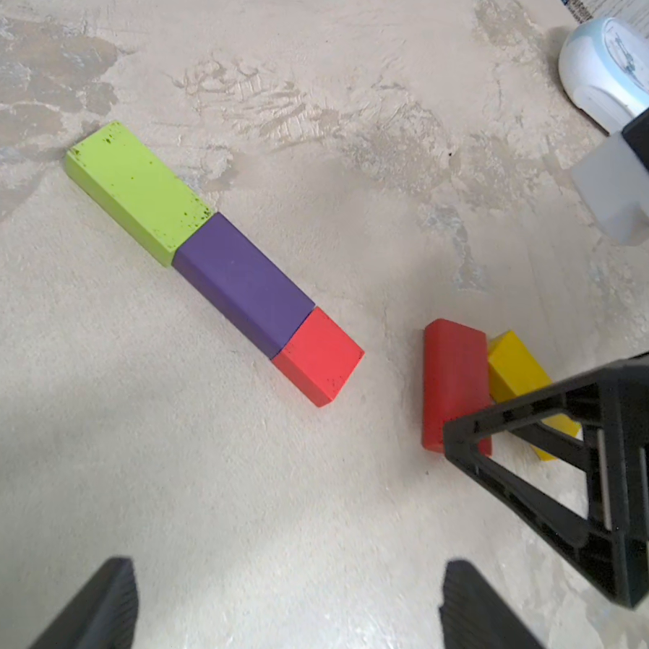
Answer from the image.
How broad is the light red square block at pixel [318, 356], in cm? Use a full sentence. Width-wise, the light red square block at pixel [318, 356] comes in at 3.0 cm.
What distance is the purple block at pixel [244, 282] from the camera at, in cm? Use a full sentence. The range from the camera to the purple block at pixel [244, 282] is 21.7 cm.
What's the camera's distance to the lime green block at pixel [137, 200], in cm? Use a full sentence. Along the camera's viewing axis, the lime green block at pixel [137, 200] is 21.4 cm out.
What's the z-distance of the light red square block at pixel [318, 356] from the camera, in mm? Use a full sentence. From the lens, the light red square block at pixel [318, 356] is about 216 mm away.
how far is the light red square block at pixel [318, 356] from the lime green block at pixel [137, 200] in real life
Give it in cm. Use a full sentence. The segment joining the lime green block at pixel [137, 200] and the light red square block at pixel [318, 356] has a length of 10.2 cm.
